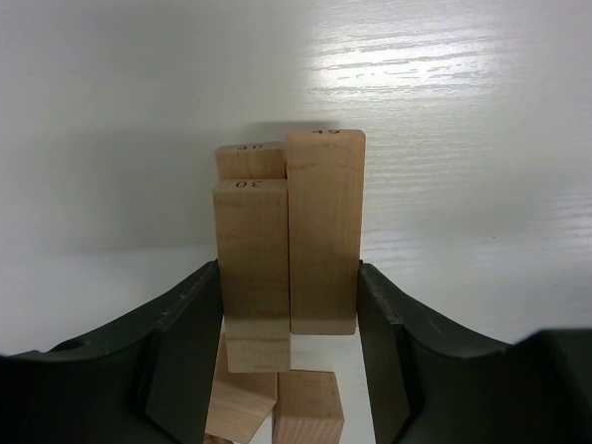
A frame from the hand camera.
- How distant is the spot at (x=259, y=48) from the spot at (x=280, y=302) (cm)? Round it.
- 9cm
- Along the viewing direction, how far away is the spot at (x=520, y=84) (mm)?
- 148mm
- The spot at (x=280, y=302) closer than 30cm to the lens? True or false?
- true
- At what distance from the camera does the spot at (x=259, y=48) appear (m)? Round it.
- 0.14m
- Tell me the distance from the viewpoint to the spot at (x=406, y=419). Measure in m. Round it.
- 0.07m
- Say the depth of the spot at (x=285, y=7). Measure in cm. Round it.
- 13cm
